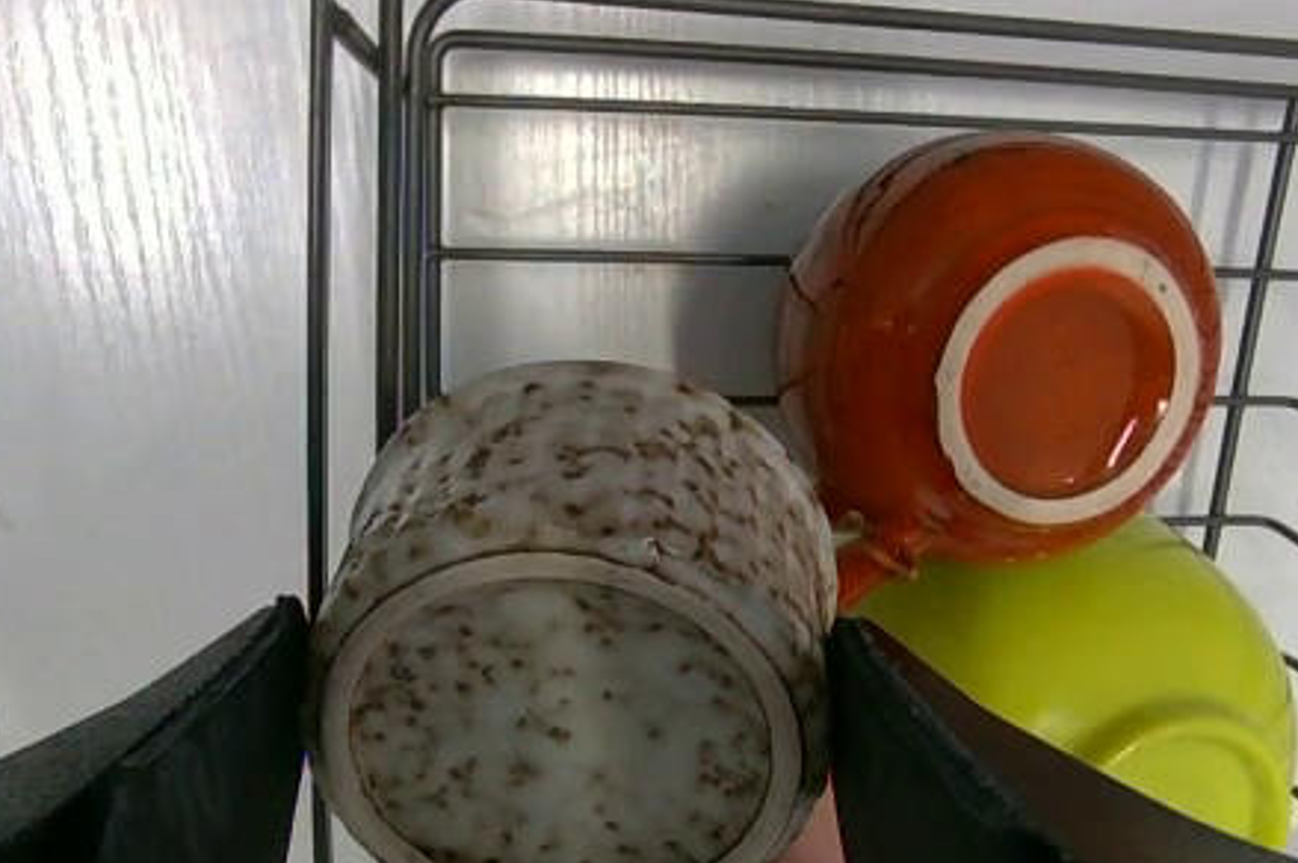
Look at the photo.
Query: Suppose the red mug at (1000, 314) is centered in the frame; which way should the camera turn to center the speckled grey cup instead, left or right? Answer in JSON.
Result: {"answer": "left"}
Query: If someone looks at this photo as it is, which side, right or left, should they search for the red mug? Answer in JSON.
Result: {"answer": "right"}
Query: Suppose a sound pulse were emitted from the camera. Which would it hit sooner, the speckled grey cup or the red mug? Answer in JSON.
Result: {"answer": "the speckled grey cup"}
Query: Sorting objects by depth in ascending order, with depth measured from the camera, which comes last, the speckled grey cup or the red mug? Answer in JSON.
Result: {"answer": "the red mug"}
